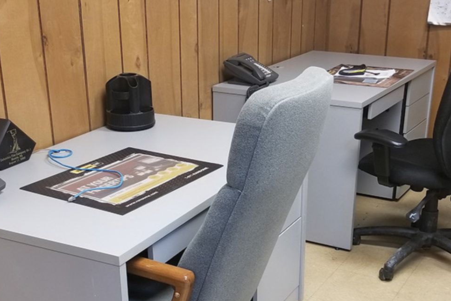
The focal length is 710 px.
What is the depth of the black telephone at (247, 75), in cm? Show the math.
Edge pixels: (230, 57), (262, 87)
Real span across the view ≈ 19.5 cm
Span in the image = √((262 − 230)² + (87 − 57)²) = 44 px
Depth = focal length × real span / span in the image = 710 × 19.5 / 44 = 314.7 cm
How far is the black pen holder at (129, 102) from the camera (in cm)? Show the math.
Edge pixels: (129, 73), (129, 131)
Real span across the view ≈ 20.2 cm
Span in the image = 131 − 73 = 58 px
Depth = focal length × real span / span in the image = 710 × 20.2 / 58 = 247.3 cm
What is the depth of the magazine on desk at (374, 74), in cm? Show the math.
Edge pixels: (327, 71), (402, 78)
Real span across the view ≈ 34.4 cm
Span in the image = √((402 − 327)² + (78 − 71)²) = 75 px
Depth = focal length × real span / span in the image = 710 × 34.4 / 75 = 325.7 cm
